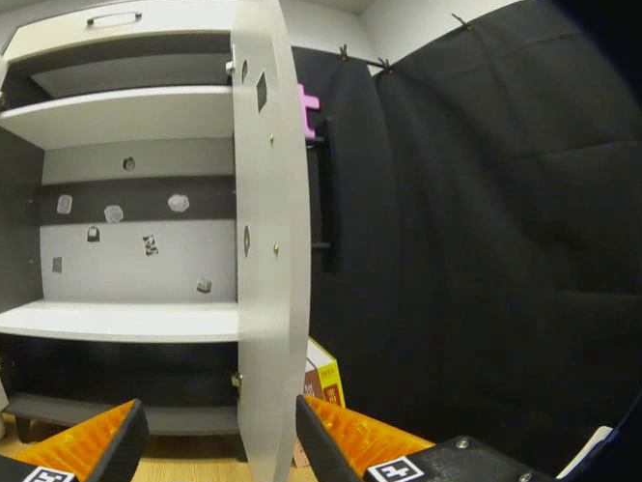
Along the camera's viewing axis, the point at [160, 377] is 21 inches out.
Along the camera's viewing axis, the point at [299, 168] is 8 inches out.
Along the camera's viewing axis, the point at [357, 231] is 43 inches out.
